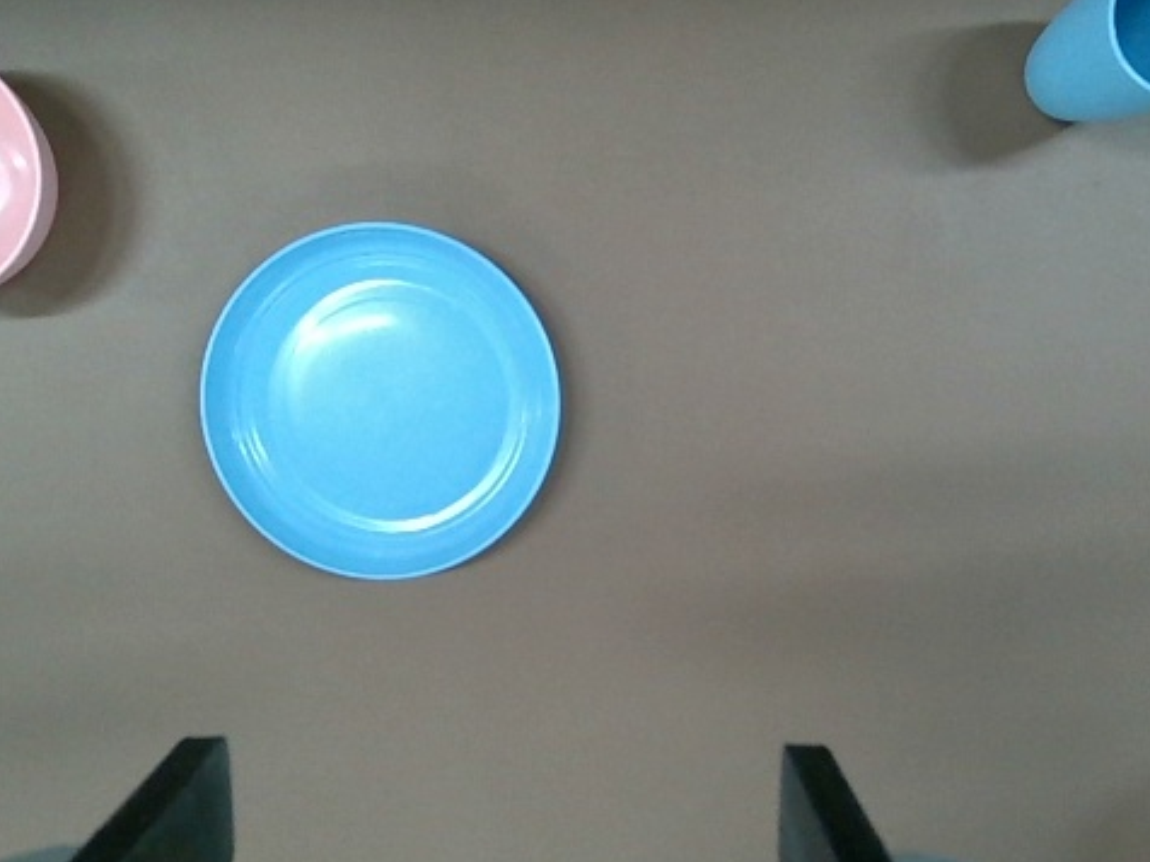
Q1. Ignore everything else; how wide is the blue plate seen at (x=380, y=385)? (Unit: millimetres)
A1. About 200 millimetres.

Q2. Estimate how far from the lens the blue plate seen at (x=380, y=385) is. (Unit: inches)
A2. About 21.2 inches.

